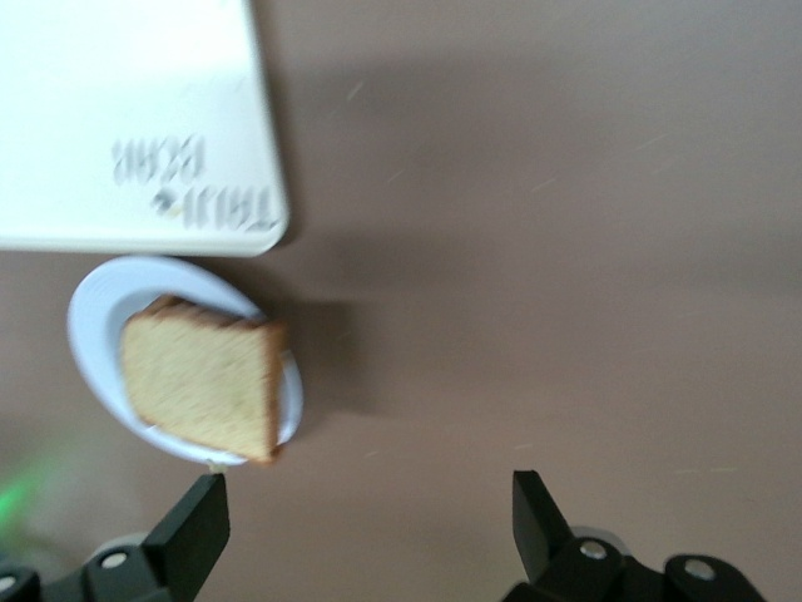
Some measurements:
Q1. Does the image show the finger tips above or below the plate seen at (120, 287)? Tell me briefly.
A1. The finger tips appear below the plate seen at (120, 287) in the image.

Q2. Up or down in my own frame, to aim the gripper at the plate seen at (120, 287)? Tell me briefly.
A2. Shift up.

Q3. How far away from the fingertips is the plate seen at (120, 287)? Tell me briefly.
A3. Close to 33.7 cm.

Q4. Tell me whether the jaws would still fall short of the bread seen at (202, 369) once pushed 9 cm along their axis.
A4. yep

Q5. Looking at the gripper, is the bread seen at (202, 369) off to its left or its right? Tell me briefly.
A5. Left.

